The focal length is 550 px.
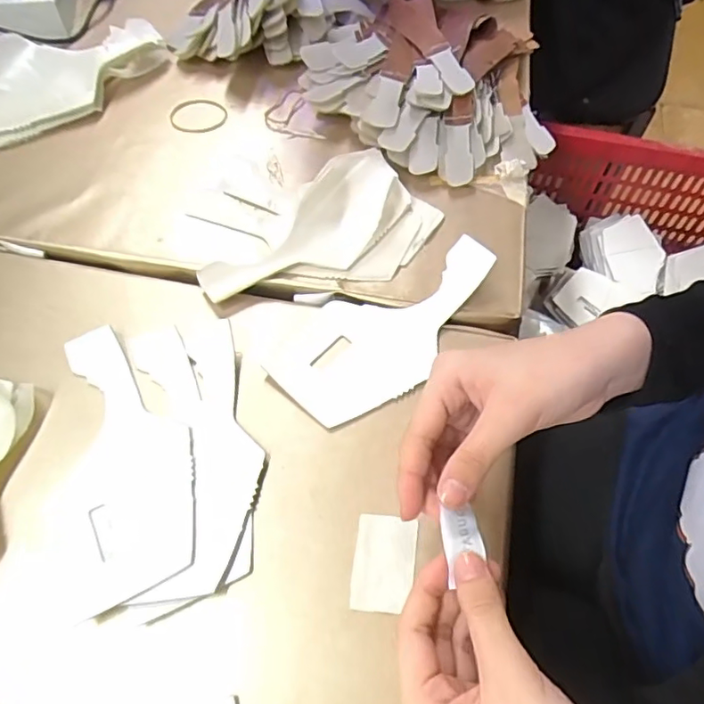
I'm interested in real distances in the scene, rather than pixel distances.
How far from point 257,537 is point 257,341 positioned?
0.452 ft

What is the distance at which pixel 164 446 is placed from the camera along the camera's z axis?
36.4 centimetres

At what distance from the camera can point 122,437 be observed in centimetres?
36.9

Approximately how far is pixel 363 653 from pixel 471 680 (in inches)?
3.00

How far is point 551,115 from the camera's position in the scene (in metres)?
0.93

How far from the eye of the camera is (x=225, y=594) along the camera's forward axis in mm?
332

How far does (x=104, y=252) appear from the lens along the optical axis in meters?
0.44

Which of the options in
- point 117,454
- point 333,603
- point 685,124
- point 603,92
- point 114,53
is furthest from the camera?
point 685,124

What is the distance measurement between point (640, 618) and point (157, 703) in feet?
0.95

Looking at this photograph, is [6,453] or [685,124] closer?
[6,453]

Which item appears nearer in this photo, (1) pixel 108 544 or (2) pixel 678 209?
(1) pixel 108 544

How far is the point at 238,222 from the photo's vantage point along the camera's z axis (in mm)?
452

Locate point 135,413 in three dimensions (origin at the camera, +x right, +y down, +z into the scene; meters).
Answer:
(-0.144, 0.041, 0.377)

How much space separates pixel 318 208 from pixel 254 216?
5.7 cm

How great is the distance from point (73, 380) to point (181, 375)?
0.07m

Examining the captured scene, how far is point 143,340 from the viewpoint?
0.41m

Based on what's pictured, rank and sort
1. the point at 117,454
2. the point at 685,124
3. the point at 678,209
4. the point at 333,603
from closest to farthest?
1. the point at 333,603
2. the point at 117,454
3. the point at 678,209
4. the point at 685,124

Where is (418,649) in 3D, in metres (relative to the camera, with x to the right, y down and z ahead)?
(0.029, 0.131, 0.244)

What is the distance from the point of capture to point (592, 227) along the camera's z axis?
85.1 centimetres

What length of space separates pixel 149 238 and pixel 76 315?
0.08 meters

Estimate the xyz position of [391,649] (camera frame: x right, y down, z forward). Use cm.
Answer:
(2.3, 16.9, 31.6)

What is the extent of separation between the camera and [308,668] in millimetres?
311

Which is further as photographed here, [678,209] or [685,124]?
[685,124]
